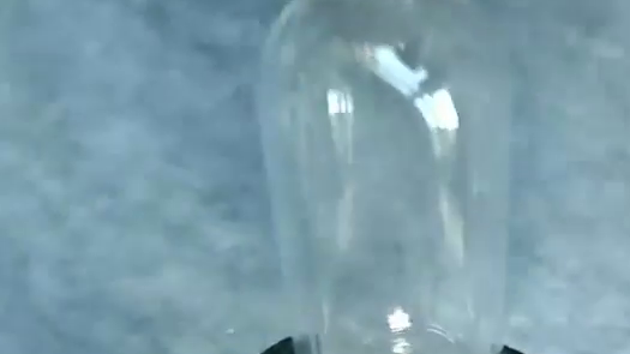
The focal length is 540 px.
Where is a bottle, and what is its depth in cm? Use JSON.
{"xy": [383, 91], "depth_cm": 10.4}
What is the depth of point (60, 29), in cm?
11.0
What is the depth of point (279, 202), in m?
0.122
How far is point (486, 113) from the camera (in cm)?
10.7
